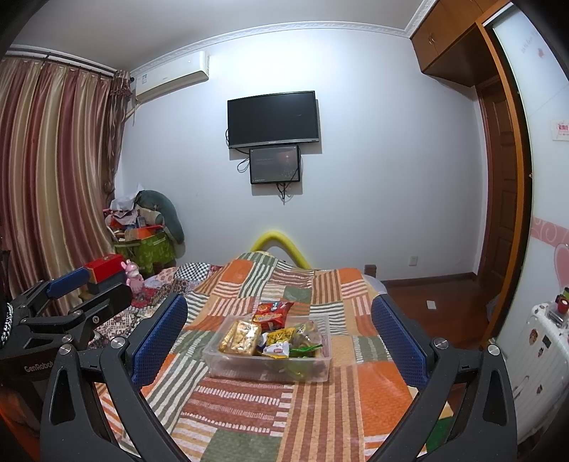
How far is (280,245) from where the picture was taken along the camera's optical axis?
1.839m

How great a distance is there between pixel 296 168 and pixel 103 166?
1920mm

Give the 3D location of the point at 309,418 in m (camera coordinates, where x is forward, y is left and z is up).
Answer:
(0.270, -0.052, -0.303)

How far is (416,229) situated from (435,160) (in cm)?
64.4

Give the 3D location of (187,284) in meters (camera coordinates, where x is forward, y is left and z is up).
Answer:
(1.202, 0.533, -0.288)

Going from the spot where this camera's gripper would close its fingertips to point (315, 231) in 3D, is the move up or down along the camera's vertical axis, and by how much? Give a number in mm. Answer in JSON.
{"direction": "up", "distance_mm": 76}

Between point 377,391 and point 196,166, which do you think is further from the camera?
point 196,166

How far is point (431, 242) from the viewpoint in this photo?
1.658 metres

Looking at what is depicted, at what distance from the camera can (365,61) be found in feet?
4.414

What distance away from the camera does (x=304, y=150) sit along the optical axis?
1639 millimetres

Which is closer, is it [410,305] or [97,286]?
[97,286]

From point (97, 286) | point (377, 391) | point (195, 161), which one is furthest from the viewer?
point (195, 161)

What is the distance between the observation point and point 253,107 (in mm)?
1535

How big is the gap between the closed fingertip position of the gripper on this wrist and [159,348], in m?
0.075

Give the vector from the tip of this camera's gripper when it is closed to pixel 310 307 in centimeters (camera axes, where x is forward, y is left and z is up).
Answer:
(65.1, -11.9, -22.7)

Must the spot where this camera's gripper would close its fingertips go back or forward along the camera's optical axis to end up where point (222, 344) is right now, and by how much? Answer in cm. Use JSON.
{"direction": "forward", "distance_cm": 27.7}

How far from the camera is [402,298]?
1594 mm

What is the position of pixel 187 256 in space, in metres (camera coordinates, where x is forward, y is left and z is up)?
(2.007, 0.876, -0.198)

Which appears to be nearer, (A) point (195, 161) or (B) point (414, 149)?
(B) point (414, 149)

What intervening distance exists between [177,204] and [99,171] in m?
0.940

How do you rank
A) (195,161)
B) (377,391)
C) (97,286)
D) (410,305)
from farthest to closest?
(195,161) > (410,305) > (97,286) > (377,391)

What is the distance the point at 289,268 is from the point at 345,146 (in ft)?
3.594

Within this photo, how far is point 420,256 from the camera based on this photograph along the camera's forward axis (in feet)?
5.596

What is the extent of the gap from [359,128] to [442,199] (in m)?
0.977

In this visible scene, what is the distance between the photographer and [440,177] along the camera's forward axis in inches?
59.18

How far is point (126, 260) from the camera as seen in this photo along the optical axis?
112.2 centimetres

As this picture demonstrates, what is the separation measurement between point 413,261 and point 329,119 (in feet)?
4.698
